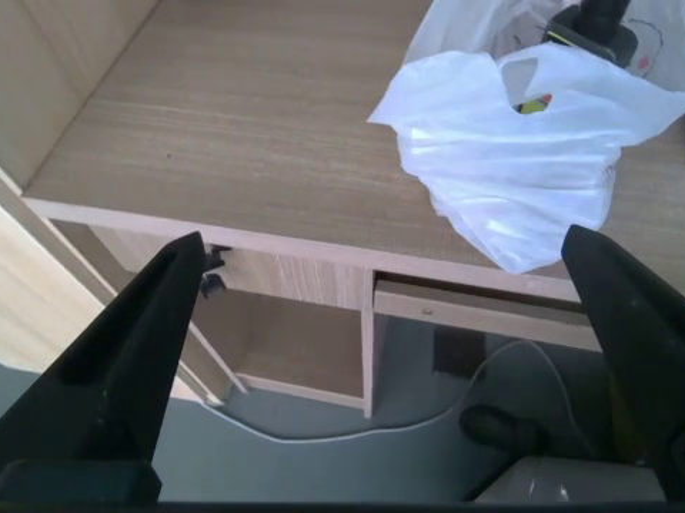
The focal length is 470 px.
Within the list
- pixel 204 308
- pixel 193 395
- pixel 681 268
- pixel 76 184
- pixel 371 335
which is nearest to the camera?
pixel 681 268

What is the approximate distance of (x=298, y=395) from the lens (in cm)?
95.4

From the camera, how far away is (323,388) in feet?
2.812

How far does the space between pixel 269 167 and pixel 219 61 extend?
0.539 feet

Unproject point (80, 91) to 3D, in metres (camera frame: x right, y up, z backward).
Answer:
(-0.253, 0.158, -0.449)

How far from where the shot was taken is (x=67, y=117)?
437 mm

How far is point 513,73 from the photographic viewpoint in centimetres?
28.5

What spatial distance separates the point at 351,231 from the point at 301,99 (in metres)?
0.163

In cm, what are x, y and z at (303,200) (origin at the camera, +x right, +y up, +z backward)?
(-3.3, 4.5, -38.0)

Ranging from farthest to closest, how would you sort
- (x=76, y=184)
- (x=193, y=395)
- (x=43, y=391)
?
(x=193, y=395) > (x=76, y=184) > (x=43, y=391)

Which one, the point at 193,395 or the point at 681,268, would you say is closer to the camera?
the point at 681,268

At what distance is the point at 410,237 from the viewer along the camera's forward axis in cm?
35.8

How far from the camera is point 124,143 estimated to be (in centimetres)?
42.5

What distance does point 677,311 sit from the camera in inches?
3.68

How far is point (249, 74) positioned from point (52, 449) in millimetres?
458

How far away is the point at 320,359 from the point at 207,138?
55.6 cm

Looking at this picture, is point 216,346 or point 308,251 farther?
point 216,346

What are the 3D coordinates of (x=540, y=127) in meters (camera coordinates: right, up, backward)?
(0.117, 0.077, -0.284)

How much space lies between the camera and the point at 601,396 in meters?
0.937

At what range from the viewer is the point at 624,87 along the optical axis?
0.307m

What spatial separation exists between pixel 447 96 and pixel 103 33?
1.224 ft

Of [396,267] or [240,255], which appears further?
[240,255]

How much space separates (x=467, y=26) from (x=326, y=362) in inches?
25.37
